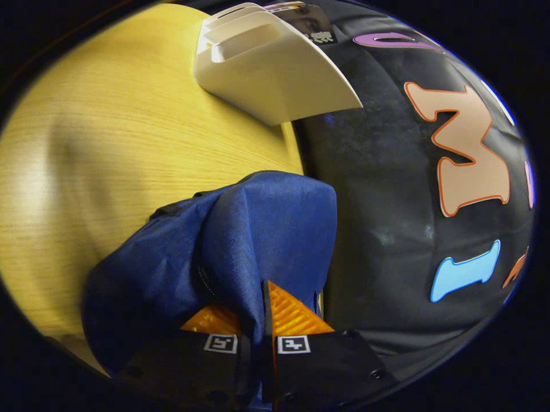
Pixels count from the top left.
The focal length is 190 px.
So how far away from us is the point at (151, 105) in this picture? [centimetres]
10.6 centimetres
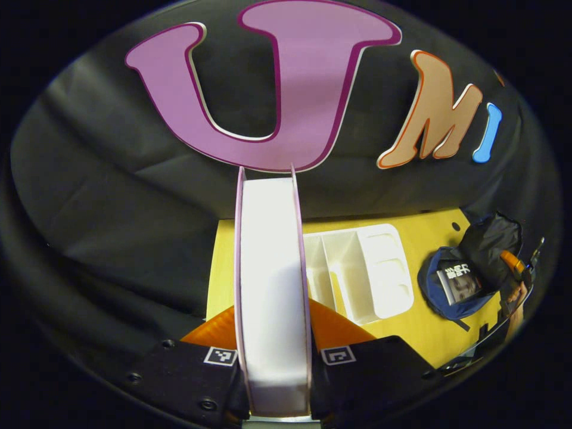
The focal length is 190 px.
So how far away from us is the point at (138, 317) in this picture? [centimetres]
37.3 centimetres
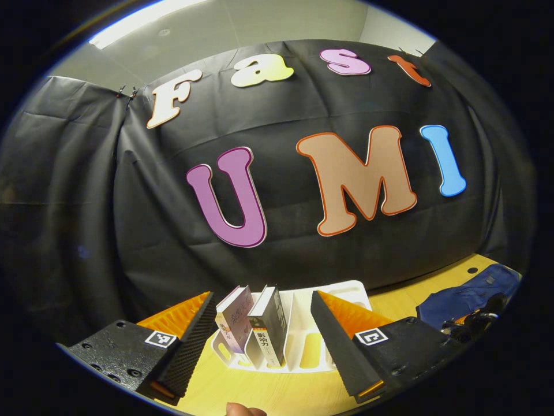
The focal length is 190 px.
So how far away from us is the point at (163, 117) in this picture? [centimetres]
61.0 centimetres
